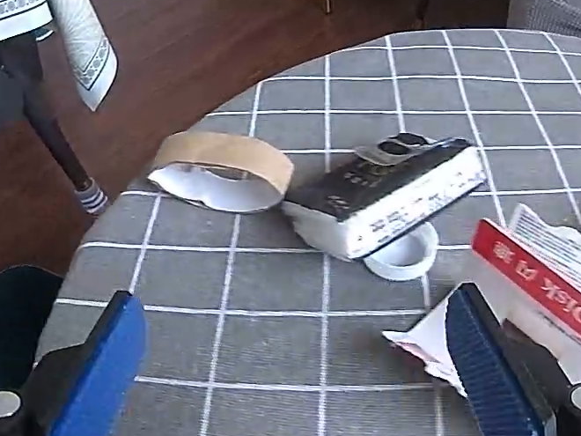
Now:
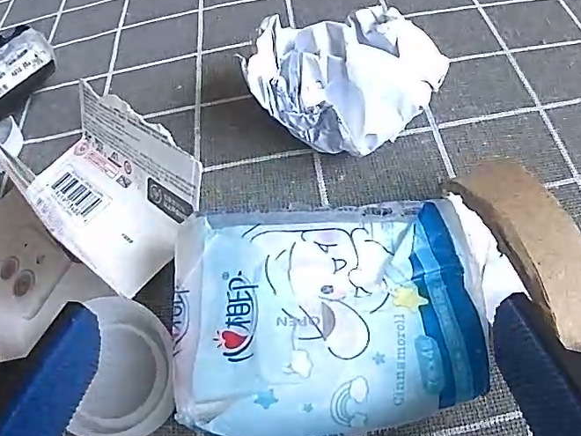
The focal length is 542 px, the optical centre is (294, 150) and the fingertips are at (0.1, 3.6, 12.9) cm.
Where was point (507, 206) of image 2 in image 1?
out of view
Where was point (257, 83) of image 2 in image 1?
out of view
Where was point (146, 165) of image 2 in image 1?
out of view
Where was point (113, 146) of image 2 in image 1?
[553, 269]
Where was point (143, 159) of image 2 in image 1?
out of view
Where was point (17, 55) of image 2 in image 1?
[464, 170]
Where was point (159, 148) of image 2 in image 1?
out of view
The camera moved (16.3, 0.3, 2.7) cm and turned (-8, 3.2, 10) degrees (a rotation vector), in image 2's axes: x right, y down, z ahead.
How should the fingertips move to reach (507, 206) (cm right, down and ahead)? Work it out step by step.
Match in image 1: out of view, so can't triangulate
Depth by eye ≈ 11.1 cm
Right of the camera ≈ 4.6 cm
Down from the camera ≈ 1.2 cm
From the fingertips = (right, down, depth) - fingertips = (4.6, 1.2, 11.1) - (0.1, 3.6, 12.9) = (4.5, -2.4, -1.8) cm
Between the fingers? no
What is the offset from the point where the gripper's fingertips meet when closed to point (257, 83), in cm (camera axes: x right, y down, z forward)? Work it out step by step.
Match in image 1: out of view, so can't triangulate
Depth by eye ≈ 16.2 cm
Right of the camera = (x - centre x) · depth / focal length = (257 - 294) · 16.2 / 542 = -1.1 cm
Down from the camera = (y - centre y) · depth / focal length = (83 - 150) · 16.2 / 542 = -2.0 cm
From the fingertips = (right, down, depth) - fingertips = (-1.1, -2.0, 16.2) - (0.1, 3.6, 12.9) = (-1.2, -5.6, 3.3) cm
Between the fingers? no
